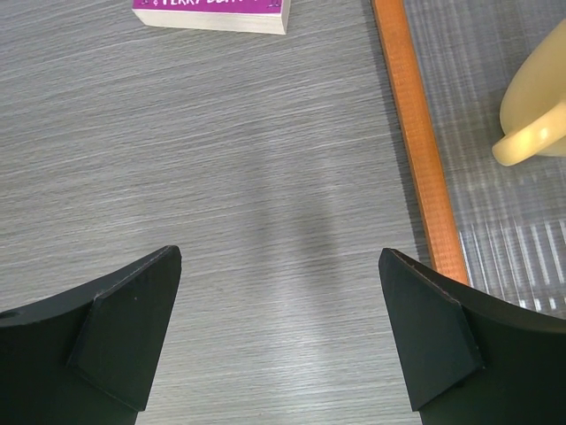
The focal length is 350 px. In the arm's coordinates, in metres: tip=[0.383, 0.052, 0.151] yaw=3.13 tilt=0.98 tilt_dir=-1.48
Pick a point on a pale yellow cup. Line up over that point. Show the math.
Pale yellow cup: at (533, 105)
Where the gripper would land: (304, 250)
Offset right in the image ≈ 0.137 m
Offset up in the image ≈ 0.084 m
Image right, in the arm's axes = (cos(yaw), sin(yaw)) = (cos(3.13), sin(3.13)) = (-1.000, 0.012)
Image up, in the arm's axes = (-sin(yaw), cos(yaw)) = (-0.012, -1.000)
Move = offset right × image right + offset up × image up = 0.137 × (-1.000, 0.012) + 0.084 × (-0.012, -1.000) = (-0.138, -0.082) m
Target = tip + move = (0.383, 0.052) + (-0.138, -0.082) = (0.245, -0.030) m
Distance to move = √((-0.138)² + (-0.082)²) = 0.161 m
Lined up before the move (within 0.02 m)? 0.161 ≥ 0.02, so no
